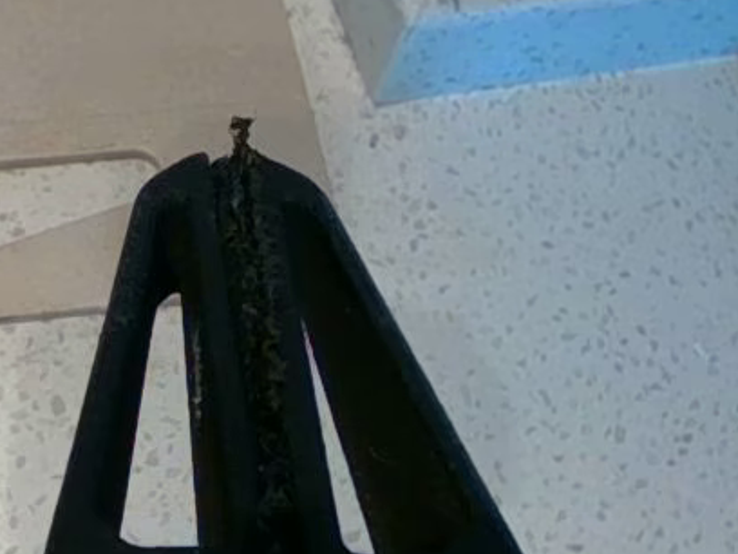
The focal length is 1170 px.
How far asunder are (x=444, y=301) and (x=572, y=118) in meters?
0.077

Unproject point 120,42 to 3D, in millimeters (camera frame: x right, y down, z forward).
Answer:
(-71, -67, 325)

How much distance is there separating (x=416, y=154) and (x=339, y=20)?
0.048 metres

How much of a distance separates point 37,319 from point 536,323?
13.2cm

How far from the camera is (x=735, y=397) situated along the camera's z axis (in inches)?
12.99

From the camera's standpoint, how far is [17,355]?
286mm

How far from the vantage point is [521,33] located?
0.333m

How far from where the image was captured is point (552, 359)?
32.0 cm

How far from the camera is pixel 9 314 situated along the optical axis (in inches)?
11.28

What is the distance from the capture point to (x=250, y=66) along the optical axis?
13.09 inches

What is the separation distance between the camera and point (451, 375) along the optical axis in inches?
12.23

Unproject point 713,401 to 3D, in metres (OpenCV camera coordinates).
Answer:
(0.086, 0.032, 0.328)

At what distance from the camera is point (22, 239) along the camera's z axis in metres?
0.295

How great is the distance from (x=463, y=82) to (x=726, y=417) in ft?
0.373

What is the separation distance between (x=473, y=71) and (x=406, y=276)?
6.5cm

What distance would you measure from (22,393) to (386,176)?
0.387 feet

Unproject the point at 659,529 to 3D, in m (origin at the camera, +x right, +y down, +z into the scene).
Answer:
(0.068, 0.061, 0.306)

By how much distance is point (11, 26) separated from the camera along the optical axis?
31.8cm
